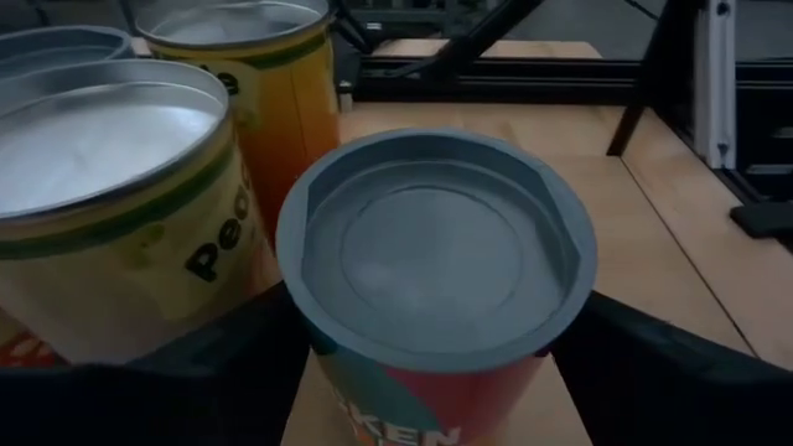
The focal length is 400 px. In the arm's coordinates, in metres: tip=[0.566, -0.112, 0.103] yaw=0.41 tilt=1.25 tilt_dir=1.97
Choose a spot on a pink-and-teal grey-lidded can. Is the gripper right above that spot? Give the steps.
Pink-and-teal grey-lidded can: pixel (436, 268)
Where the gripper would land: (436, 296)
Gap right in the picture ≈ -0.002 m
Gap up in the picture ≈ -0.013 m (measured in the arm's xy plane; from this camera angle, the point appears above the landing spot)
Picture right, in the arm's axes = (cos(yaw), sin(yaw)) = (cos(0.41), sin(0.41)) = (0.917, 0.399)
Picture up, in the arm's axes = (-sin(yaw), cos(yaw)) = (-0.399, 0.917)
Move = gap right × picture right + gap up × picture up = -0.002 × (0.917, 0.399) + (-0.013) × (-0.399, 0.917) = (0.003, -0.013) m
Goal = tip + move = (0.566, -0.112) + (0.003, -0.013) = (0.569, -0.125) m
Length of the move = √(0.003² + (-0.013)²) = 0.013 m
Lined up (within 0.02 m)? 0.013 < 0.02, so yes
